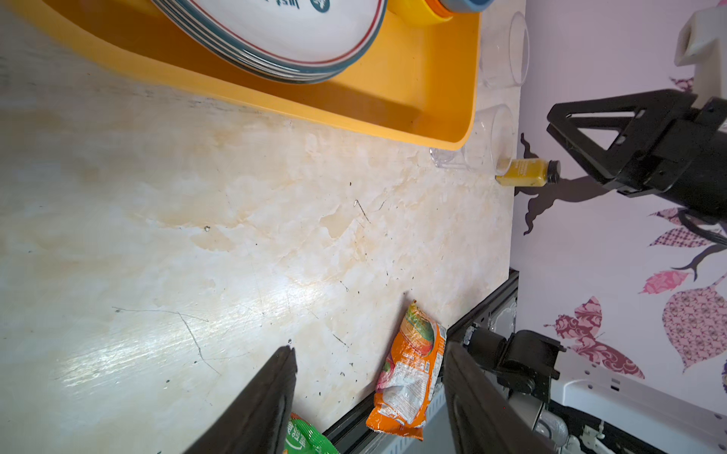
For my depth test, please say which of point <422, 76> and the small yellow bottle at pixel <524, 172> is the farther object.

The small yellow bottle at pixel <524, 172>

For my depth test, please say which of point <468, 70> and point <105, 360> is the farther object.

Point <468, 70>

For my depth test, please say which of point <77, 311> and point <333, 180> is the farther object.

Point <333, 180>

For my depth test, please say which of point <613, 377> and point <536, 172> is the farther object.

Point <536, 172>

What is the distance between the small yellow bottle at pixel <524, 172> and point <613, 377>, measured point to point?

Roughly 33.3 cm

